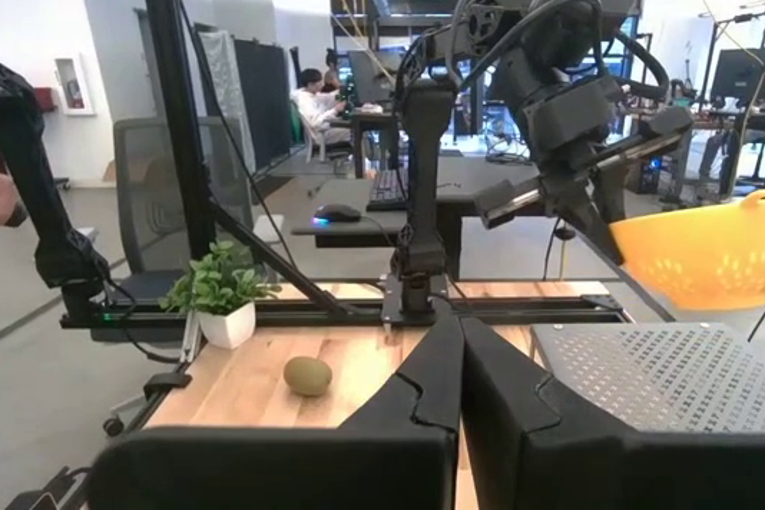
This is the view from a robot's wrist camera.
Query: In this wrist-cam shot, is the yellow perforated bowl located at [717, 254] on the left or the right side of the fingers?
Result: right
Query: How far in the gripper's pointing direction does the yellow perforated bowl located at [717, 254] lie beyond the fingertips, in m? Digits only.
Result: 0.192
